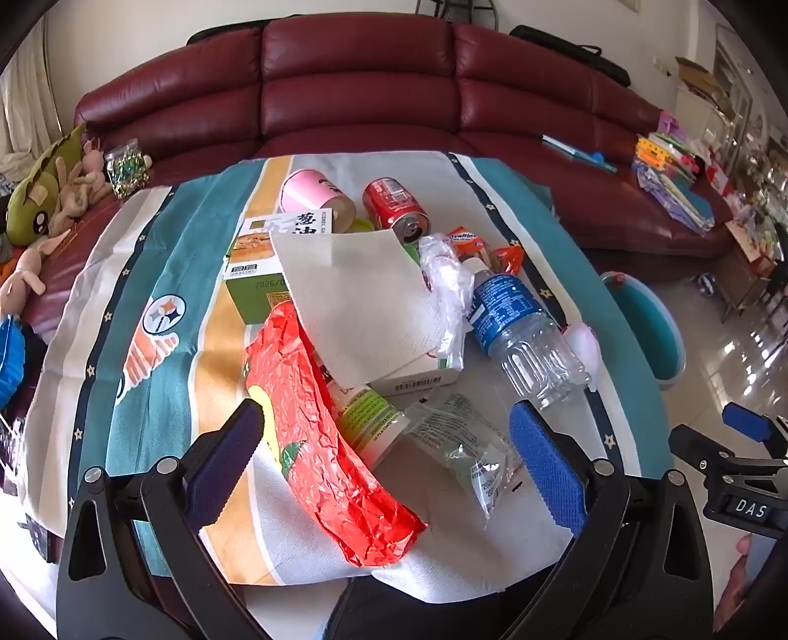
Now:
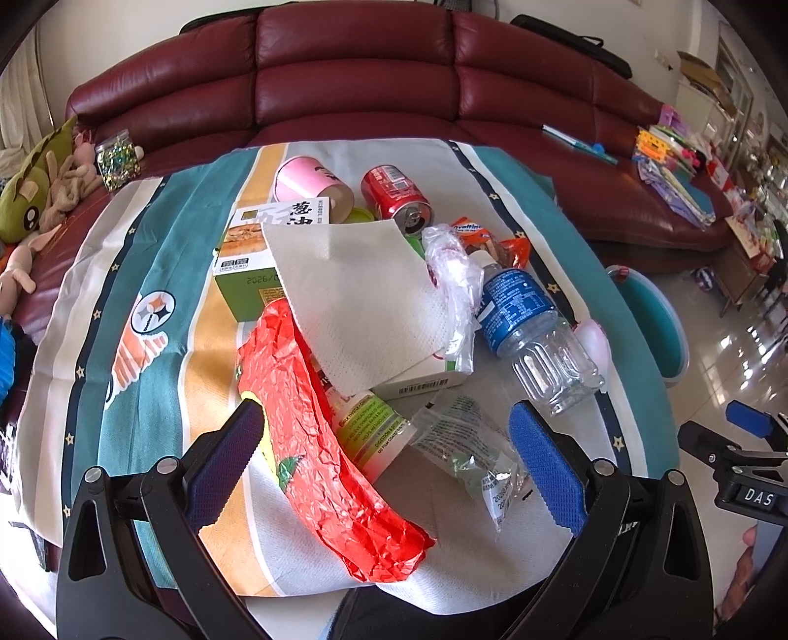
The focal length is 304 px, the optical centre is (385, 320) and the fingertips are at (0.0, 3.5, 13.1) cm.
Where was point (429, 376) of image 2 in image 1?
[423, 373]
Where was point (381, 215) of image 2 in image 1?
[381, 225]
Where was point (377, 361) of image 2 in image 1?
[375, 358]
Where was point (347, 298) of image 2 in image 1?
[348, 302]
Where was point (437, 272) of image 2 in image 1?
[431, 277]
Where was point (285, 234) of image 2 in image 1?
[291, 243]
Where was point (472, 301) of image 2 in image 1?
[462, 304]
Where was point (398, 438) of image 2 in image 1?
[392, 427]
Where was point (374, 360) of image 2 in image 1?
[371, 358]
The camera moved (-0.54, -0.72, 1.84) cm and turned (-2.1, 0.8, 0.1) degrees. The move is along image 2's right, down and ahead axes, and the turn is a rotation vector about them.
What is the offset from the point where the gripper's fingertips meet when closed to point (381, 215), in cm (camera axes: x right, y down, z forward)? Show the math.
In image 1: (381, 225)
Lens distortion: small
With the camera's turn undone = (381, 225) rotated by (2.1, -0.8, -0.1) degrees = (377, 213)
Disparity in x = 377 - 381 = -4 px, too small to triangulate
Depth by eye ≈ 30.9 cm
Right of the camera ≈ -0.4 cm
Down from the camera ≈ -11.2 cm
From the fingertips = (right, down, depth) - fingertips = (-0.4, -11.2, 30.9) - (0.0, 3.5, 13.1) = (-0.4, -14.7, 17.8) cm
If I closed now, would that point be between the fingertips? no
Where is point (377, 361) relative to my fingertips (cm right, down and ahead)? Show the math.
In image 1: (375, 358)
Lens distortion: small
With the camera's turn undone = (375, 358) rotated by (2.1, -0.8, -0.1) degrees = (371, 347)
Disparity in y = 347 - 361 = -14 px
Pixels from centre = 347 - 320 = 27 px
Depth = (focal length · move down - pixels from centre · move ahead) / disparity = (304 · (-0.72) - 27 · 1.84) / (-14) = (-218.88 - 49.68) / (-14) = -268.56 / (-14) = 19.2 cm
Right of the camera = (x - centre x) · depth / focal length = (377 - 385) · 19.2 / 304 = -0.5 cm
Down from the camera = (y - centre y) · depth / focal length = (361 - 320) · 19.2 / 304 = 2.6 cm
From the fingertips = (right, down, depth) - fingertips = (-0.5, 2.6, 19.2) - (0.0, 3.5, 13.1) = (-0.5, -0.9, 6.1) cm
If I closed now, would that point be between the fingertips? no
